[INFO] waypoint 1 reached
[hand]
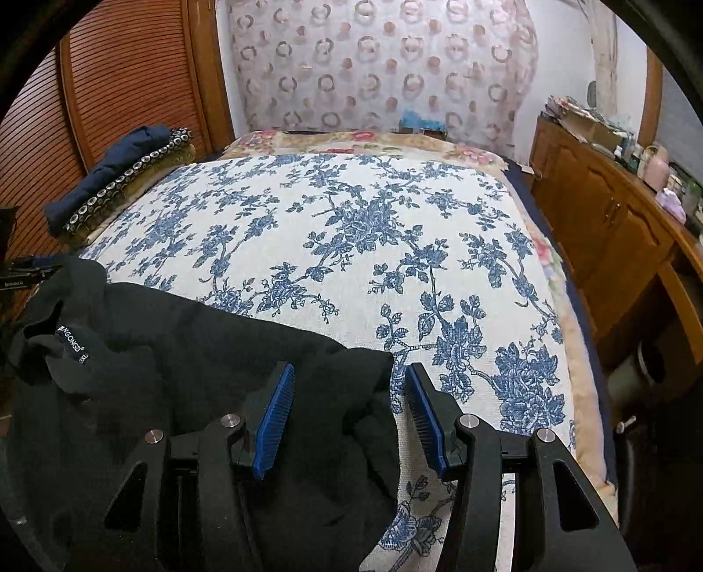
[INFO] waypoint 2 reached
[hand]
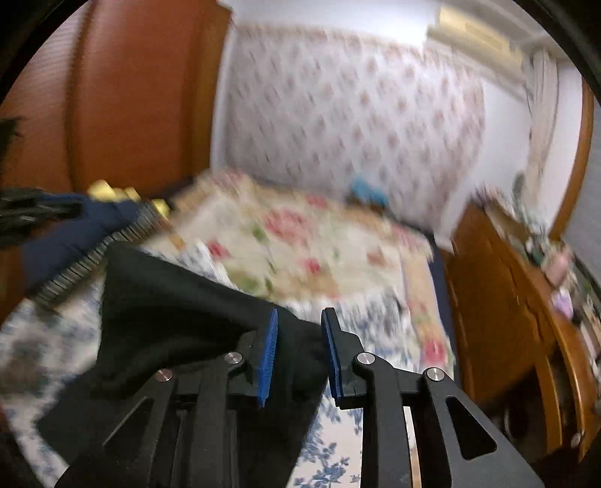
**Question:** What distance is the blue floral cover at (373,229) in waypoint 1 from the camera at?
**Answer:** Approx. 201 mm.

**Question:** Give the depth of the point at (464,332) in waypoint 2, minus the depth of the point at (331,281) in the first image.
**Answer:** 943 mm.

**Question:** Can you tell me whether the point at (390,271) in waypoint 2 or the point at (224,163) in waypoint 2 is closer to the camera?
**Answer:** The point at (390,271) in waypoint 2.

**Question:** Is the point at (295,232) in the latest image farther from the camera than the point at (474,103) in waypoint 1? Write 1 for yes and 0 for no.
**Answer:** 0

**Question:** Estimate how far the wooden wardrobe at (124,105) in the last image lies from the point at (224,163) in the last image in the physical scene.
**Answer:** Approx. 1391 mm.

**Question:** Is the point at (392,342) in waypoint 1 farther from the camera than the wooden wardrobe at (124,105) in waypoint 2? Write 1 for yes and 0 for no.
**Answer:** 0

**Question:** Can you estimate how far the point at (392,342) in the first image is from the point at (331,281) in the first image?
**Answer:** Approx. 56 mm.

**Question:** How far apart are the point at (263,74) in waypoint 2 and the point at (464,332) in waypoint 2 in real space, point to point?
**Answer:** Approx. 2386 mm.

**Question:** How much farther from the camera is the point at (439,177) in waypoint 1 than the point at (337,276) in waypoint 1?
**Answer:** Approx. 82 mm.

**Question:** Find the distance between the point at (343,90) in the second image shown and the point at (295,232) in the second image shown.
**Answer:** Approx. 1285 mm.

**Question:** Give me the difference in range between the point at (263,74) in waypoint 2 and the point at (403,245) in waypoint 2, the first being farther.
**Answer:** Approx. 395 mm.

